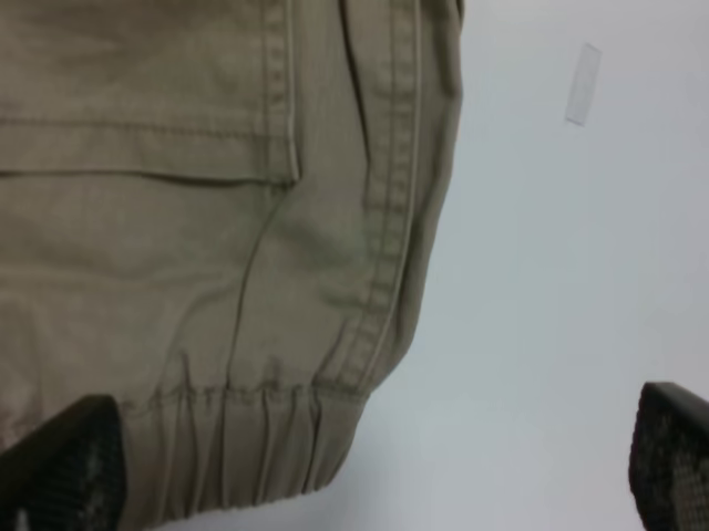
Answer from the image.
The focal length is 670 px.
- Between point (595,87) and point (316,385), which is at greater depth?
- Point (595,87)
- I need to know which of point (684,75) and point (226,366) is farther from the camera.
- Point (684,75)
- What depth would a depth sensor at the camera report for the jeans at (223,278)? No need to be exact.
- Roughly 0.22 m
